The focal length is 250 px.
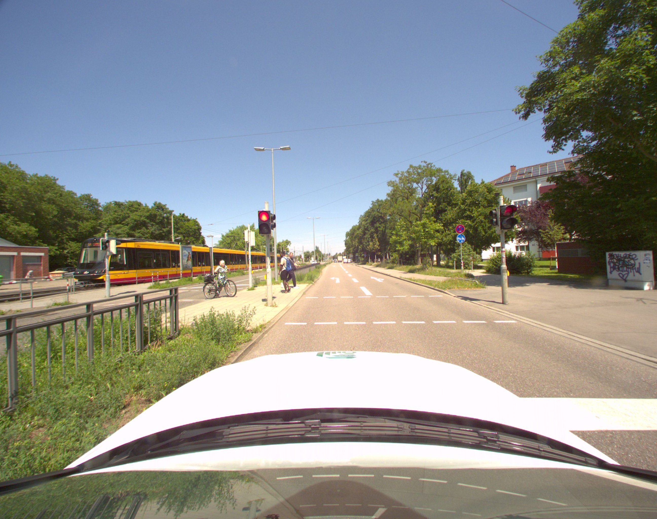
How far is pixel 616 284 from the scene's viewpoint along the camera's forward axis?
379 inches

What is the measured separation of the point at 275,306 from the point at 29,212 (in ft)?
215

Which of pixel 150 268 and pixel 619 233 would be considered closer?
pixel 619 233

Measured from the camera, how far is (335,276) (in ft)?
71.2

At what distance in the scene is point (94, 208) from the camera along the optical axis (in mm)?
65783

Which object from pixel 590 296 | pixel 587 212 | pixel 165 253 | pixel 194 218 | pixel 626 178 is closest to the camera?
pixel 590 296

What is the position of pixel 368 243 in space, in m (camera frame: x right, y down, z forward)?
(8.39, -3.52, 58.93)

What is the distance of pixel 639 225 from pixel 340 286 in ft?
41.1

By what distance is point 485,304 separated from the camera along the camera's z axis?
25.5 ft

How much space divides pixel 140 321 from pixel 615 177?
18319 mm

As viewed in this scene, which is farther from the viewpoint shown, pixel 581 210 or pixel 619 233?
pixel 581 210

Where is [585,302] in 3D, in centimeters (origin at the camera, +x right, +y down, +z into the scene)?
(717, 125, 699)

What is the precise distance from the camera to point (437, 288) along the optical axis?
11303 millimetres

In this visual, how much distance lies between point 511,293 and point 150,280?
75.4 ft

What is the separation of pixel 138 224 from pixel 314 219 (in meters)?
40.4

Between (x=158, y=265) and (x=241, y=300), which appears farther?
(x=158, y=265)

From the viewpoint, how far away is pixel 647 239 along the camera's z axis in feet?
31.4

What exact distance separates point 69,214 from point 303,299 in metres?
92.0

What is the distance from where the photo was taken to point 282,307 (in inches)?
302

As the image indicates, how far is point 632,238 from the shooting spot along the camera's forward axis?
35.2 ft

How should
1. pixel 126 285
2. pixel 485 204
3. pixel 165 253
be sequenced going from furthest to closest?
pixel 485 204 > pixel 165 253 > pixel 126 285

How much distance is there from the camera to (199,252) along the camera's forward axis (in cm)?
2606

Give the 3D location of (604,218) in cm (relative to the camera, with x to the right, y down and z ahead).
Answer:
(1199, -175, 1086)
